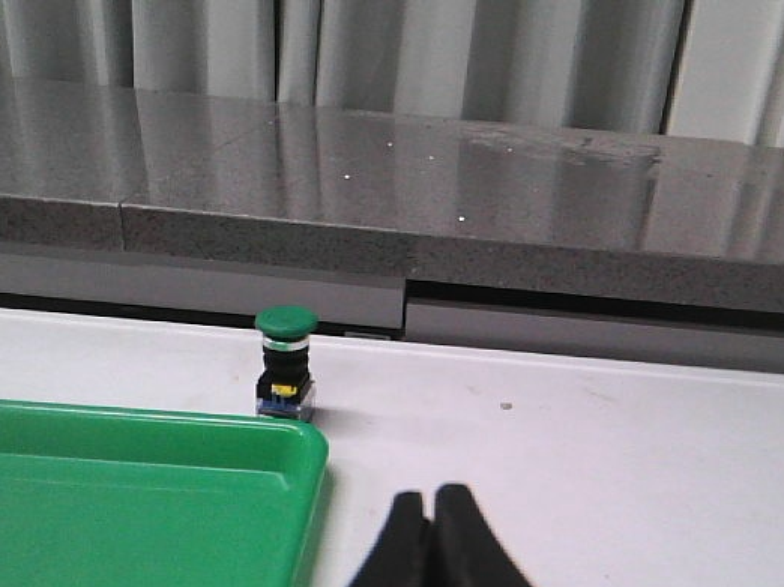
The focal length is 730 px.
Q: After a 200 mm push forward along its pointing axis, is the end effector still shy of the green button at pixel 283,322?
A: yes
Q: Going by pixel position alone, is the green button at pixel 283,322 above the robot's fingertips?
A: yes
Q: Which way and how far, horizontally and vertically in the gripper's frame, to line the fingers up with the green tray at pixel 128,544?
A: left by 157 mm and down by 161 mm
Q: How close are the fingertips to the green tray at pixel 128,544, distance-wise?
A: 319 mm
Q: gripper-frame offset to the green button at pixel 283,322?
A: left by 93 mm, down by 79 mm and forward by 343 mm
